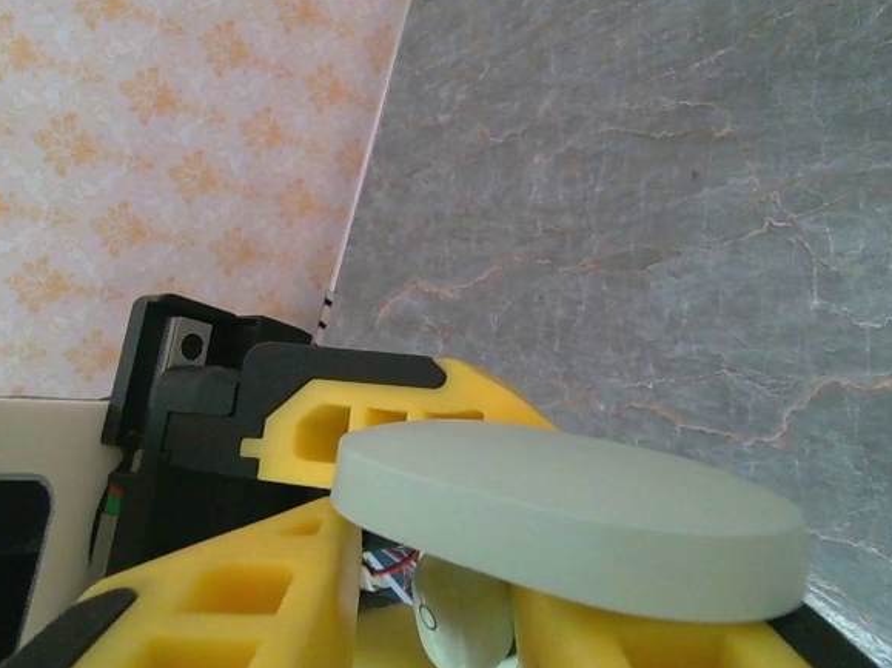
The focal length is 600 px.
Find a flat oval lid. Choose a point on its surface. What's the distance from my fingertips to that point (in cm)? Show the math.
Where the fingertips would meet: at (436, 523), depth ≈ 9.3 cm
Flat oval lid: at (567, 525), depth ≈ 5.7 cm
Ahead = object depth - fingertip depth = 5.7 - 9.3 = -3.6 cm
Right of the fingertips ≈ 1.2 cm
Down from the fingertips ≈ -1.3 cm
Straight-line distance = √(ahead² + right² + down²) = √((-3.6)² + 1.2² + (-1.3)²) = 4.0 cm
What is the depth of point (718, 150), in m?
0.38
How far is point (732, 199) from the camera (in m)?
0.36
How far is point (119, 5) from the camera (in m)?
0.58
